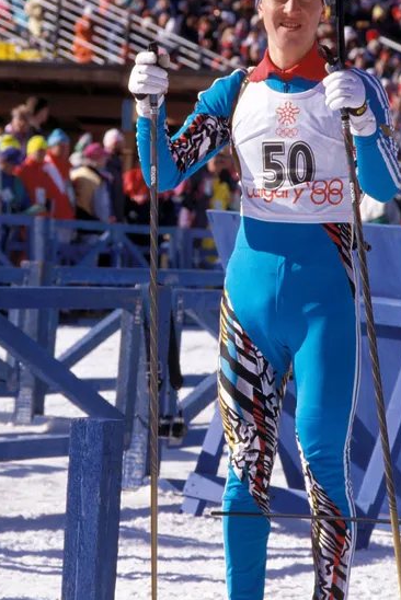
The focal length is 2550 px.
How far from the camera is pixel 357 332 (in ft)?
24.3

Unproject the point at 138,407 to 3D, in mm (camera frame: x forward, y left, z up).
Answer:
(14228, 345, -602)

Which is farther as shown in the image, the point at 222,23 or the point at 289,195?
the point at 222,23

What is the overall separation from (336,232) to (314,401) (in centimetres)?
54

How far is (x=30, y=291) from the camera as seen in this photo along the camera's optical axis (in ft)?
39.5

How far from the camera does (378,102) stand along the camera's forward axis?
7.29m

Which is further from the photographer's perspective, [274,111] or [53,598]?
[53,598]

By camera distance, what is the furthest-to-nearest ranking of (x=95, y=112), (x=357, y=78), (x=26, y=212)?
(x=95, y=112), (x=26, y=212), (x=357, y=78)

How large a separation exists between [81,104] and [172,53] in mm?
1663

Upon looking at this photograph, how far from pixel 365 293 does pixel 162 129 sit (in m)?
1.05

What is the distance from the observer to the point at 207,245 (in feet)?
108

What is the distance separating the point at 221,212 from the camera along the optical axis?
462 inches

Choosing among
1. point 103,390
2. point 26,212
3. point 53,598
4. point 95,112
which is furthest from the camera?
point 95,112

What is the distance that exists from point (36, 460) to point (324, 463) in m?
8.77

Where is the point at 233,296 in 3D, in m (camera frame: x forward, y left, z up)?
(7.60, -0.10, 0.01)

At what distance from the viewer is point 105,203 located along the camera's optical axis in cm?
2915

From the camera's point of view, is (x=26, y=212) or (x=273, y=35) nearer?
(x=273, y=35)

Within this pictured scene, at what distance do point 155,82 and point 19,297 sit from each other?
4552 mm

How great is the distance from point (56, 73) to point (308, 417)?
3154 centimetres

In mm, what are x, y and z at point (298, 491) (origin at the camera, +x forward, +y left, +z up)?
(12066, -464, -905)

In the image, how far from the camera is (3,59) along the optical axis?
3922cm

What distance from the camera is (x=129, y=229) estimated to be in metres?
28.3

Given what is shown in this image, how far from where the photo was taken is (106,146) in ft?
100
